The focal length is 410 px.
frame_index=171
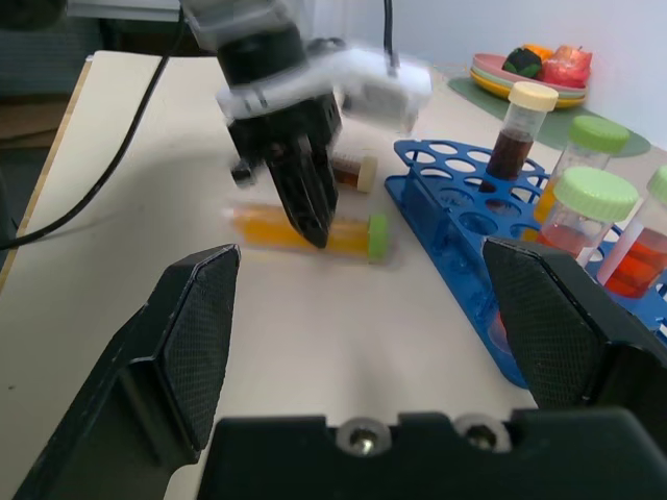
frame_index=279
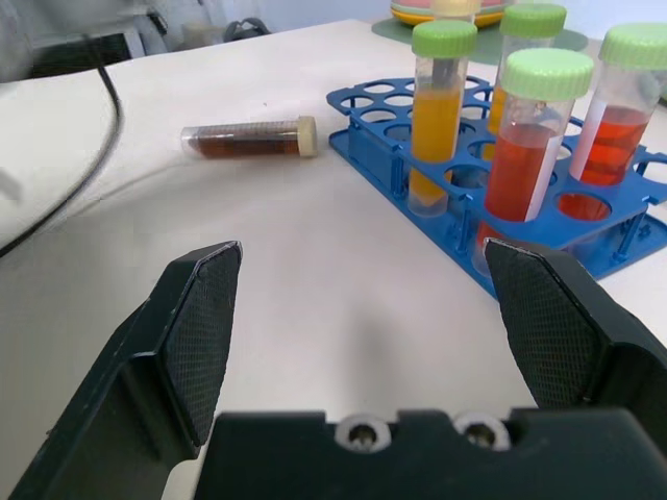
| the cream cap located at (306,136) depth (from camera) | 34.2 centimetres |
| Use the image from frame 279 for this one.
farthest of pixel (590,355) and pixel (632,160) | pixel (632,160) |
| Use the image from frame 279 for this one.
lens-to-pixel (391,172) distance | 27.7 centimetres |
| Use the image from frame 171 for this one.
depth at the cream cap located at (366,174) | 36.9 centimetres |
